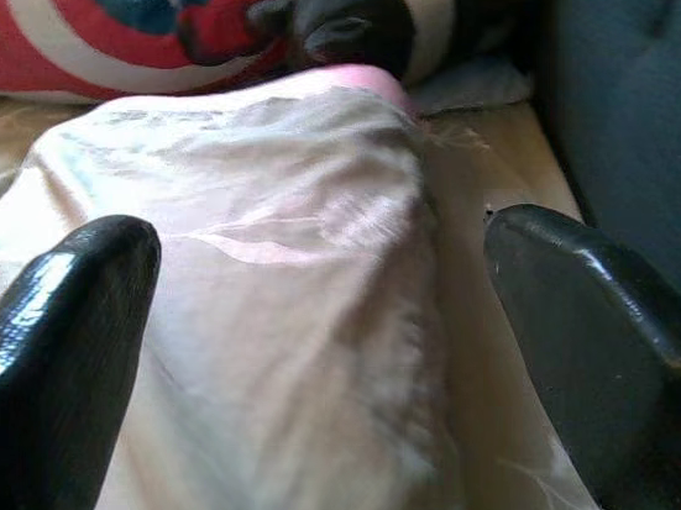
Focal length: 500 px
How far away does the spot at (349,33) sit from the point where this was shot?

The range from the camera to the spot at (349,33) is 20.0 inches.

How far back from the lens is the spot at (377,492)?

In this image, the depth of the spot at (377,492) is roughly 7.4 inches.

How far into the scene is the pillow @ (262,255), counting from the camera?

The camera depth at the pillow @ (262,255) is 11.5 inches.

